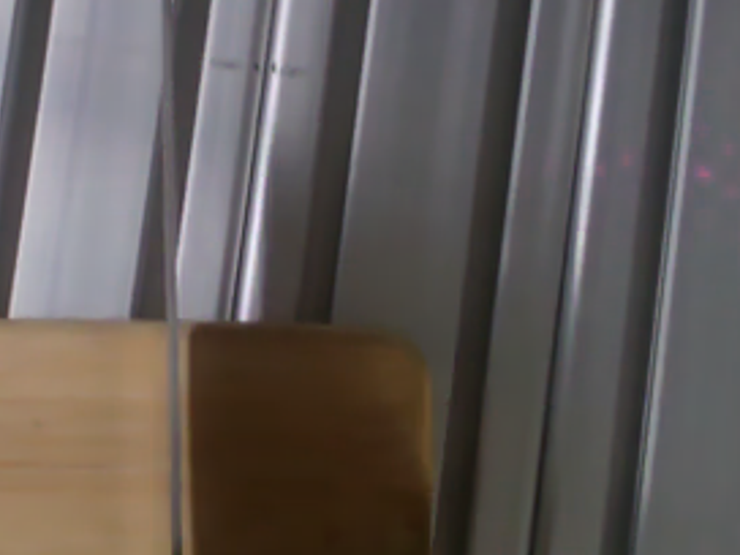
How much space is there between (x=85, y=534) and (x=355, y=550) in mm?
63

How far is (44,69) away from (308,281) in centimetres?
8.4

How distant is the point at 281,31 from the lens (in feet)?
0.998

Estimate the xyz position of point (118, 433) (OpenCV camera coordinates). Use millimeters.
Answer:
(-59, 37, 283)

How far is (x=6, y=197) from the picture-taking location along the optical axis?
0.966ft

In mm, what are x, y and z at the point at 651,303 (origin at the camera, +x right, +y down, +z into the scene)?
(68, 6, 312)

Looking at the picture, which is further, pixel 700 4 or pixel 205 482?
pixel 700 4

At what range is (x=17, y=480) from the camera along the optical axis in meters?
0.280

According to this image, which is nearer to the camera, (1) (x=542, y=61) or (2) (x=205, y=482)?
(2) (x=205, y=482)

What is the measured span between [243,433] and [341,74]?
3.61 inches

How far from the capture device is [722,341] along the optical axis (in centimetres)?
31.3

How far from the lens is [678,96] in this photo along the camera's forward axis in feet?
1.032

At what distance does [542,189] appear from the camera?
0.310 m

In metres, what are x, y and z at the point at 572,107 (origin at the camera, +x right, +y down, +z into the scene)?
(0.049, -0.042, 0.311)

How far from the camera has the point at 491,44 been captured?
0.310 metres

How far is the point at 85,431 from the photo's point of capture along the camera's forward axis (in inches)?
11.12

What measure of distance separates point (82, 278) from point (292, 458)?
0.067 meters

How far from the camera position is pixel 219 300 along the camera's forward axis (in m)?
0.299

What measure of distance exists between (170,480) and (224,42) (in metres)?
0.108

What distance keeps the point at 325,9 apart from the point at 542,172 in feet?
0.220
